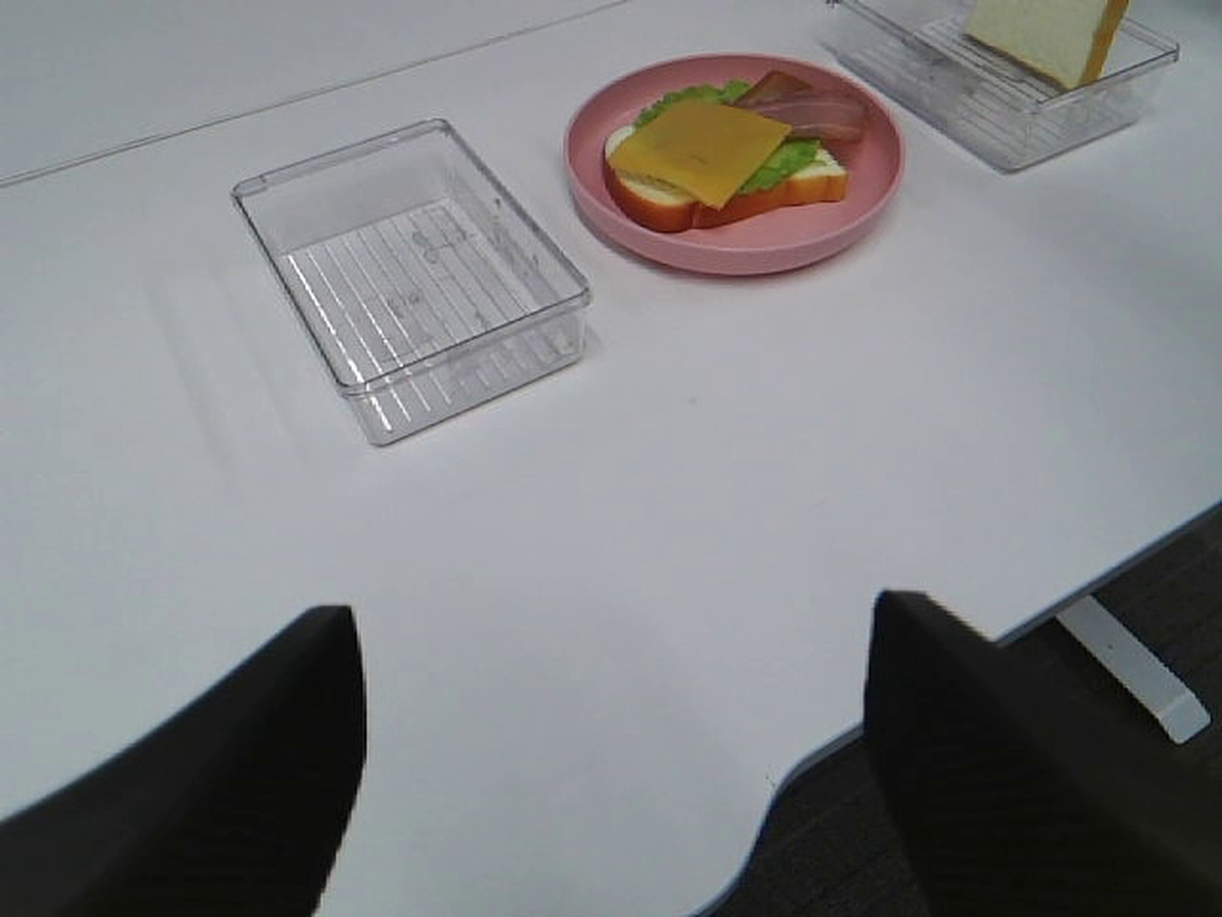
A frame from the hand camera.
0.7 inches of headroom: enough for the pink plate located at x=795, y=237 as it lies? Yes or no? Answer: No.
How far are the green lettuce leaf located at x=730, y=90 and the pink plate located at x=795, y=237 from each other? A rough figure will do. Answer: approx 5 inches
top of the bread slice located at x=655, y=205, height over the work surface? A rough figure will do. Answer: Its top is 1 inch up.
